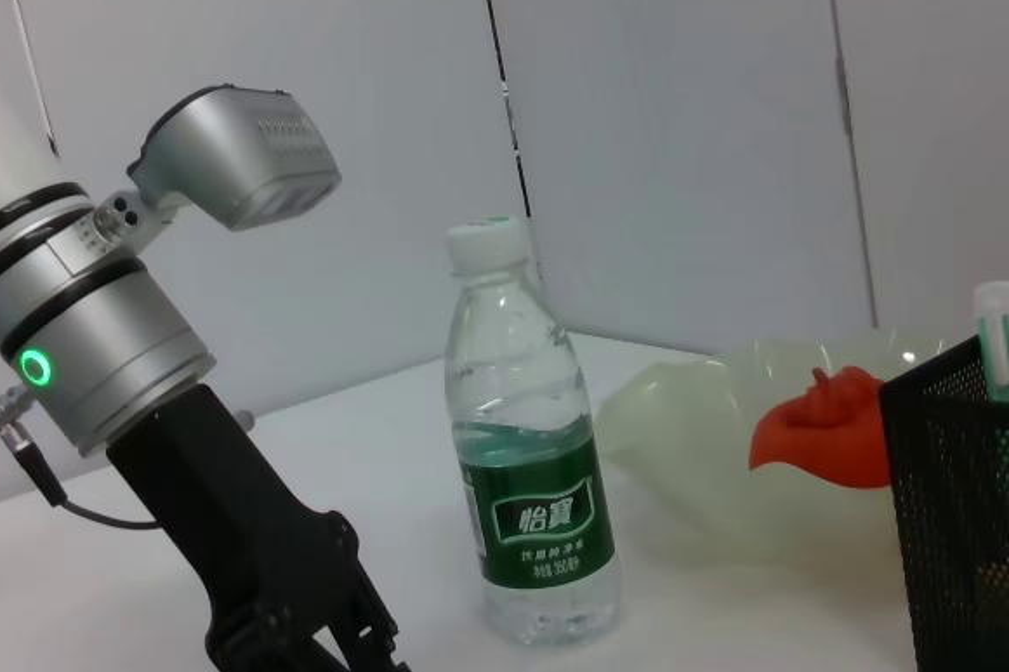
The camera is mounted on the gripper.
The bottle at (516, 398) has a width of 0.06 meters.
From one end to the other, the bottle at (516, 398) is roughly 0.18 meters.
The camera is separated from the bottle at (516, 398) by 0.43 meters.
